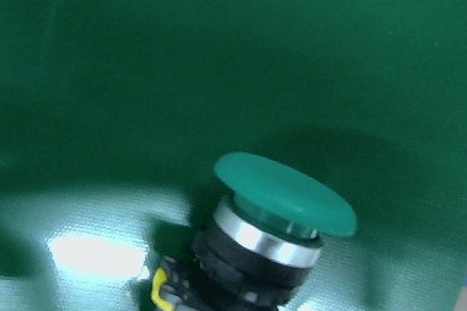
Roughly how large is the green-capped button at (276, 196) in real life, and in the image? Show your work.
Real size ≈ 3.7 cm
Edges: (215, 170), (354, 230)
Apparent size = √((354 - 215)² + (230 - 170)²) = 151 px
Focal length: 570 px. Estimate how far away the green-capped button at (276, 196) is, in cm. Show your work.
Depth = focal length × real size / apparent size = 570 × 3.7 / 151 = 14.0 cm
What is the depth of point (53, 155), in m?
0.157
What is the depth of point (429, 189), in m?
0.163
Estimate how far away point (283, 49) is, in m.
0.155
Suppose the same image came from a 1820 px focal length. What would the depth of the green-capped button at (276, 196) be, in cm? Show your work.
Depth = focal length × real size / apparent size = 1820 × 3.7 / 151 = 44.6 cm
